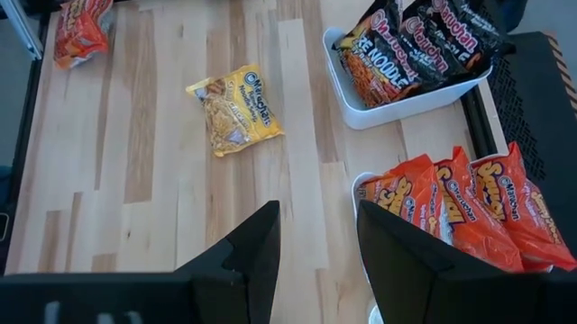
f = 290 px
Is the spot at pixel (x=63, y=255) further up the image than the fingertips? No.
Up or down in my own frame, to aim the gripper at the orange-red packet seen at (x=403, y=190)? Down.
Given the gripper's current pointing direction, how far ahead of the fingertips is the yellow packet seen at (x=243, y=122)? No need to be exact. About 34 centimeters.
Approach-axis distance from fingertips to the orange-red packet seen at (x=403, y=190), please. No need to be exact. About 19 centimeters.
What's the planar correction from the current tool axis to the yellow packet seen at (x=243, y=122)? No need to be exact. Left 8 centimeters / down 4 centimeters.
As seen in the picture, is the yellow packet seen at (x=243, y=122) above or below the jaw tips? Above.
